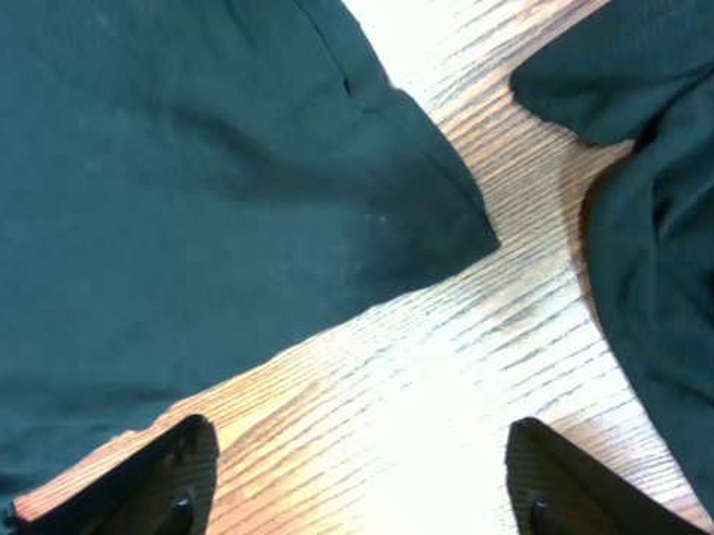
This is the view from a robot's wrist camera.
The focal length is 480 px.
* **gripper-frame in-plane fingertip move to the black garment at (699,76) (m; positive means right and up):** 0.12, 0.06
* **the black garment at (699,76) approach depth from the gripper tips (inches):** 4
